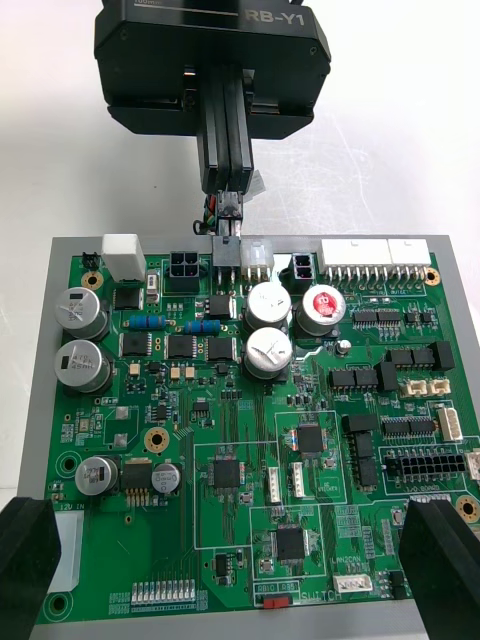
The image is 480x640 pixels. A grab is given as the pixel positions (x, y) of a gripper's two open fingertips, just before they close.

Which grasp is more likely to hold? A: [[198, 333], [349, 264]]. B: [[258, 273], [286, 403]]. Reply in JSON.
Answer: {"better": "B", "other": "blocked"}

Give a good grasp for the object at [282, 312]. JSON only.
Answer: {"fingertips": [[221, 295], [342, 365]]}

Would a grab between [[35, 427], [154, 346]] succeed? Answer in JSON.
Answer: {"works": true}

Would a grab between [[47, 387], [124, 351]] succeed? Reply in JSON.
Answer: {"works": true}

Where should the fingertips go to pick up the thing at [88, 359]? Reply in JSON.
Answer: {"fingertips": [[32, 399], [138, 341]]}

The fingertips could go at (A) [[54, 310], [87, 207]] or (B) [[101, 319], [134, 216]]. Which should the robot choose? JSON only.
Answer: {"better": "B", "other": "misses"}

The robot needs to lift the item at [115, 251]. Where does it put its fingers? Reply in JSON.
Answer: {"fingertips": [[77, 260], [177, 277]]}

